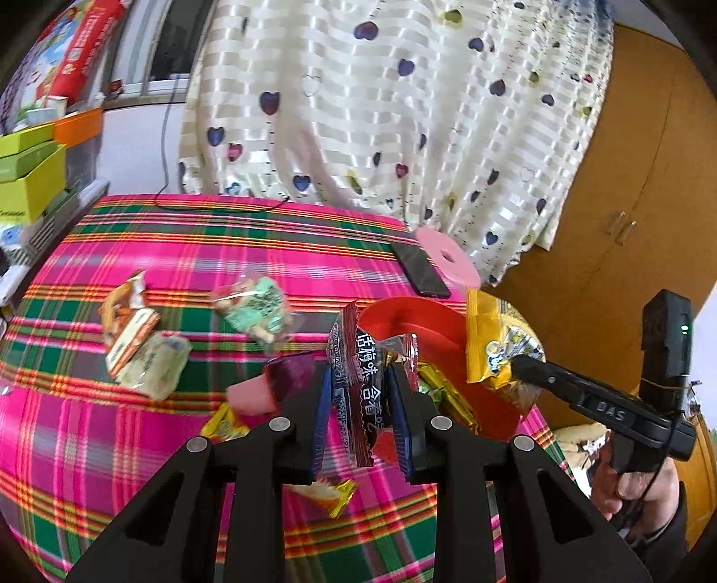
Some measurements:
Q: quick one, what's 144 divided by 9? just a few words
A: 16
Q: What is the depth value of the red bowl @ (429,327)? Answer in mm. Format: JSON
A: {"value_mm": 383}
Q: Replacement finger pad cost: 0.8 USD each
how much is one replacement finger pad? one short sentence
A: One replacement finger pad costs 0.8 USD.
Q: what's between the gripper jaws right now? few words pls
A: a dark packet with white lettering
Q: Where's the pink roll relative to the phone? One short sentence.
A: The pink roll is right next to the phone on the table.
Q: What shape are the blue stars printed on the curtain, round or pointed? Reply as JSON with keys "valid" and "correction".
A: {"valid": false, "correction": "The curtain is printed with hearts, not stars."}
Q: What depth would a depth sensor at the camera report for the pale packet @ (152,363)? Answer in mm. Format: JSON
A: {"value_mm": 199}
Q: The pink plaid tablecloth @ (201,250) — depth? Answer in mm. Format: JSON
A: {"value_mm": 370}
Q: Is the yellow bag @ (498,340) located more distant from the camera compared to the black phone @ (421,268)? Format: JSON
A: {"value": false}
